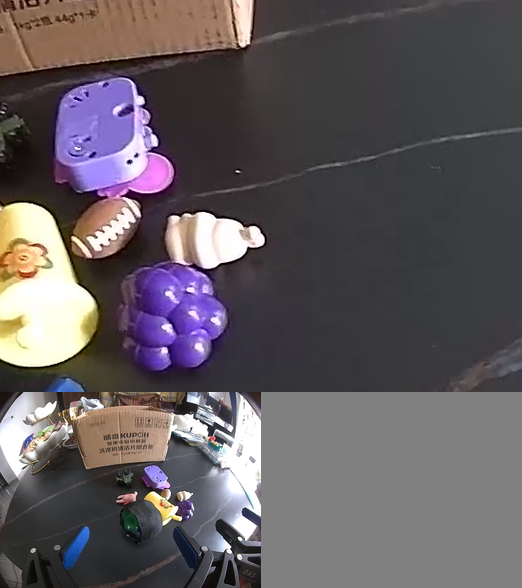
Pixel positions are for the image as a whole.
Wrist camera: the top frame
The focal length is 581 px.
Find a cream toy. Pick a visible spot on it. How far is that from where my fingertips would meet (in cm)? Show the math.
Where the fingertips would meet: pixel (329, 362), depth ≈ 12.9 cm
Cream toy: pixel (210, 241), depth ≈ 21.1 cm
Ahead = object depth - fingertip depth = 21.1 - 12.9 = 8.2 cm
Right of the fingertips ≈ -4.4 cm
Down from the fingertips ≈ -2.2 cm
Straight-line distance = sqrt(ahead^2 + right^2 + down^2) = sqrt(8.2^2 + (-4.4)^2 + (-2.2)^2) = 9.6 cm
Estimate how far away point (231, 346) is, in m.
0.201
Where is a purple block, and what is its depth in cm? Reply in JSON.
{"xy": [101, 137], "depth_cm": 23.5}
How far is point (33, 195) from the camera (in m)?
0.251
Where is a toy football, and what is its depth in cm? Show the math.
Location: (106, 227)
Edges: (105, 199), (105, 259)
Apparent size = 259 - 199 = 60 px
Physical size ≈ 2.4 cm
Distance from the camera = focal length * physical size / apparent size = 581 * 2.4 / 60 = 23.2 cm
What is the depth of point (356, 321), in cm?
20.7
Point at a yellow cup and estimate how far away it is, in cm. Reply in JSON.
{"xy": [30, 287], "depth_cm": 17.3}
